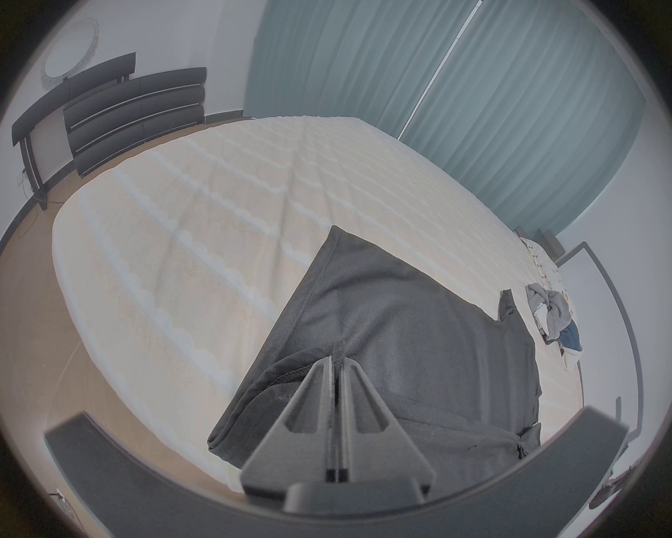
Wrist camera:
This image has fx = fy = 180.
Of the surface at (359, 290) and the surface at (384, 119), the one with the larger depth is the surface at (384, 119).
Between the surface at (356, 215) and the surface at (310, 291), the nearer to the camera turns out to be the surface at (310, 291).
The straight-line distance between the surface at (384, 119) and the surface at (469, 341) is one hundred fifty-eight centimetres.
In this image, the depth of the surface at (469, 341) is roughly twenty-three centimetres.
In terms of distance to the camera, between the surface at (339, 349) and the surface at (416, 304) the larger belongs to the surface at (416, 304).
